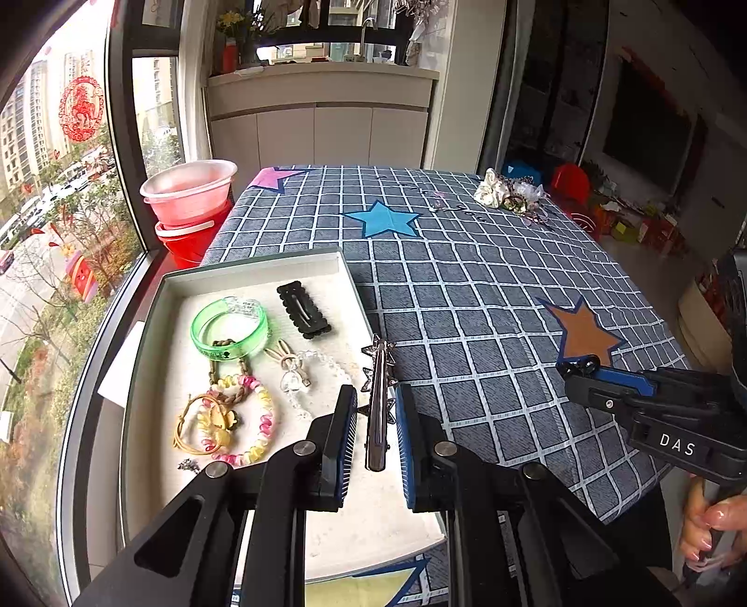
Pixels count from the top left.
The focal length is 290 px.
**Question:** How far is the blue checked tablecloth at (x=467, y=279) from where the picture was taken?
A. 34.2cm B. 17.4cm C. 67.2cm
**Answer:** A

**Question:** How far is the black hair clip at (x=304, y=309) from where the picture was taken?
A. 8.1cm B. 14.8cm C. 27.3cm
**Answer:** C

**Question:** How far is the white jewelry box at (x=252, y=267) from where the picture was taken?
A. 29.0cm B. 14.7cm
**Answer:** A

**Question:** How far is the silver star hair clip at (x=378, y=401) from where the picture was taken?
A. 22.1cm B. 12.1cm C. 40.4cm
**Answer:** B

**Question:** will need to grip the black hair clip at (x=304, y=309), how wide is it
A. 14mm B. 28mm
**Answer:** B

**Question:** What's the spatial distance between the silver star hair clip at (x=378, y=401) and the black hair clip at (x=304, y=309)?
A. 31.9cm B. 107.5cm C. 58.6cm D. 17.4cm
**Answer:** D

